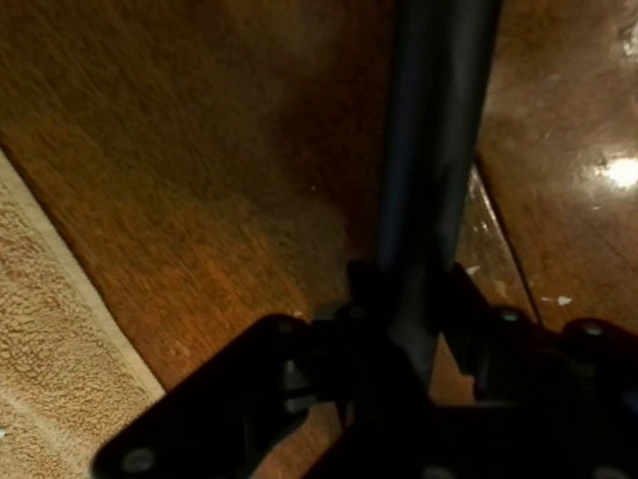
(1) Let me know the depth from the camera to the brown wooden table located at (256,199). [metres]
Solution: I'd estimate 0.177 metres.
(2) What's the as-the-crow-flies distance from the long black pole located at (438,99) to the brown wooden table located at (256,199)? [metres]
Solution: Somewhere around 0.077 metres.
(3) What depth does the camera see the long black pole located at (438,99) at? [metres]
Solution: The long black pole located at (438,99) sits about 0.125 metres away.
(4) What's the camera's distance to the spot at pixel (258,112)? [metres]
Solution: 0.161 metres or so.
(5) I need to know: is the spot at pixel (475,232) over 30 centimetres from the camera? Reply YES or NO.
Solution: NO
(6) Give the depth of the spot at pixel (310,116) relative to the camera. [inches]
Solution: I'd estimate 6.4 inches.
